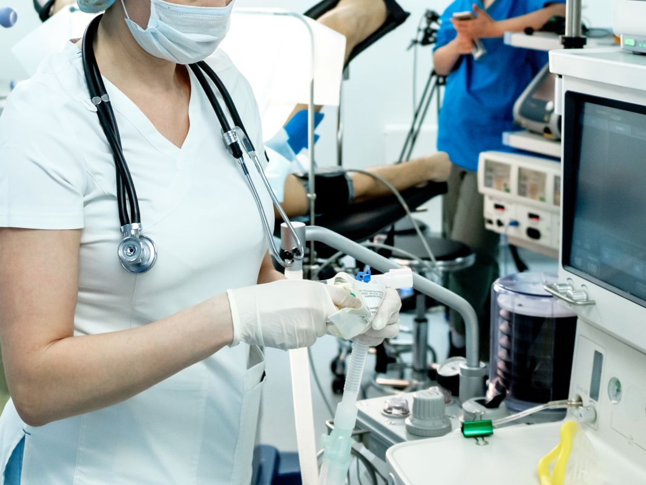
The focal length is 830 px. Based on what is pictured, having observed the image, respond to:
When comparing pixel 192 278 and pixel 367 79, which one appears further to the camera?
pixel 367 79

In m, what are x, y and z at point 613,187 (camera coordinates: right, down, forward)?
(0.38, -0.07, 1.09)

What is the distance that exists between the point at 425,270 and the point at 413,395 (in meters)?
1.33

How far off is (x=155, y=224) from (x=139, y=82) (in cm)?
20

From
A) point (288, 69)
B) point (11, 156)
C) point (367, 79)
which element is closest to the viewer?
point (11, 156)

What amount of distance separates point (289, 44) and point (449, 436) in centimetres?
142

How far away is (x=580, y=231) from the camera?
118 cm

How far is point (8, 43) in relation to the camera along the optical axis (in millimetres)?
3959

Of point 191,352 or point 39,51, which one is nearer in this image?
point 191,352

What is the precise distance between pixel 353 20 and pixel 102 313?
1.97 m

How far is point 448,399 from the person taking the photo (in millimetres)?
1464

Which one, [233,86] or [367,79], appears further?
[367,79]

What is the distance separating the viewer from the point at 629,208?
1.06 meters

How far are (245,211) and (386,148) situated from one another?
140 inches

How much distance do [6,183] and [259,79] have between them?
1477 mm

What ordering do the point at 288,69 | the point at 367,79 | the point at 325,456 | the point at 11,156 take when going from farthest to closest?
the point at 367,79
the point at 288,69
the point at 325,456
the point at 11,156

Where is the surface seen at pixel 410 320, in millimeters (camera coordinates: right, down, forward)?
(404, 358, 3807)

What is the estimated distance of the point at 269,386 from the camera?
10.2 ft

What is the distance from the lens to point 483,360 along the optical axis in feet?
9.24

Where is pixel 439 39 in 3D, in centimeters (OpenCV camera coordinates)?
(44, -76, 312)

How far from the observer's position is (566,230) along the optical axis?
120cm

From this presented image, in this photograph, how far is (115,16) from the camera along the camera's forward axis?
1032mm

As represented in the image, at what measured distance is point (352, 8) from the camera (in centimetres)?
277
